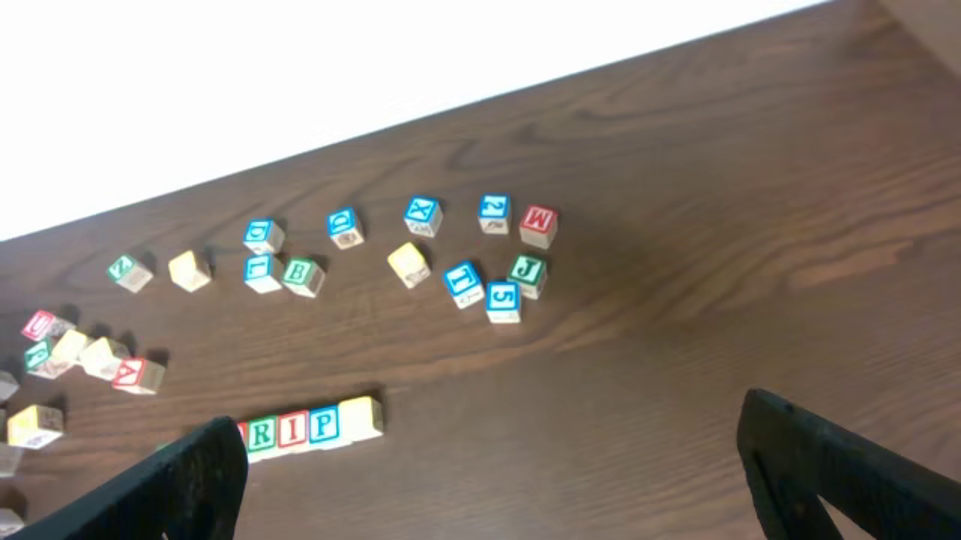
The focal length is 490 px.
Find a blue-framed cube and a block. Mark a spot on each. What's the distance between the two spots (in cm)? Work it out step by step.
Blue-framed cube: pixel (346, 233), depth ≈ 53.6 cm
Block: pixel (409, 263), depth ≈ 49.8 cm
Gap across the image ≈ 8.2 cm
Depth gap = 53.6 - 49.8 = 3.8 cm
Total distance = √(gap across the image² + depth gap²) = √(8.2² + 3.8²) = 9.0 cm
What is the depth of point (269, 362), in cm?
50.8
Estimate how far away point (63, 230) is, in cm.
66.0
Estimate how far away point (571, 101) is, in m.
0.60
